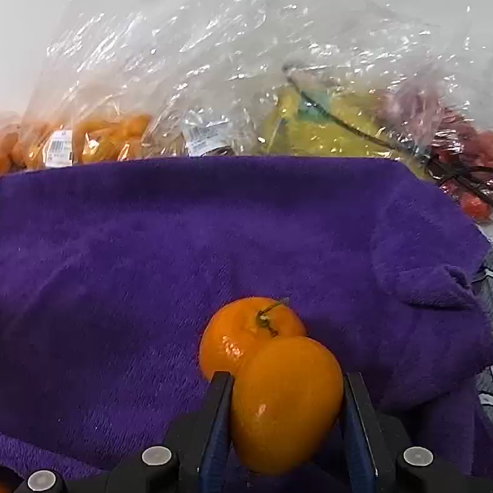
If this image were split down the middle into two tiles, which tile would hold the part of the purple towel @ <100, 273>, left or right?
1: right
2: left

2: left

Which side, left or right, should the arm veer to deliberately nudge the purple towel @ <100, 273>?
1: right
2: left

2: left

